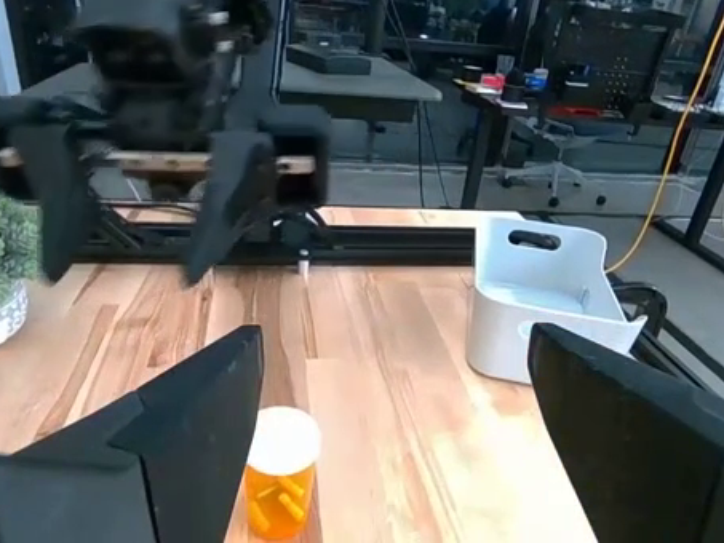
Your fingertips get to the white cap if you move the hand 4.9cm left, 14.3cm down and 14.2cm forward.
